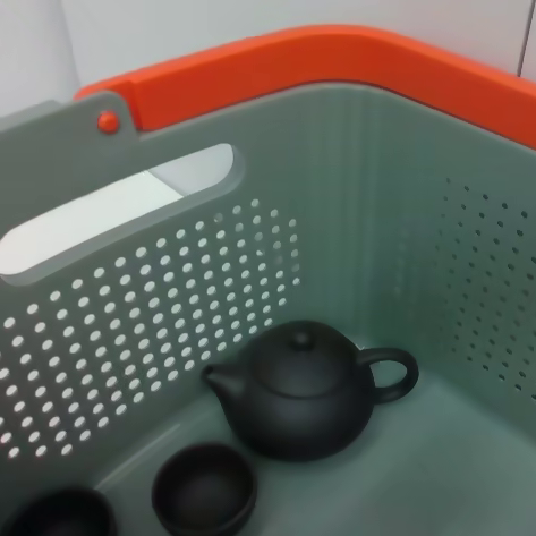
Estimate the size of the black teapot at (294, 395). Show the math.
True size ~ 8.1 cm
Edges: (235, 431), (372, 349)
Size in pixels = sqrt((372 - 235)**2 + (431 - 349)**2) = 160 px
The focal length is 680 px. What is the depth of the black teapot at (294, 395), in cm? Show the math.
Distance = focal length * true size / size in pixels = 680 * 8.1 / 160 = 34.4 cm
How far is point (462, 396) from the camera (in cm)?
39.1
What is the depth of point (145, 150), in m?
0.283
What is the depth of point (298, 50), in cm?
30.7
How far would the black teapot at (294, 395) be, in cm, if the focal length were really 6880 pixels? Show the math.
Distance = focal length * true size / size in pixels = 6880 * 8.1 / 160 = 348.3 cm
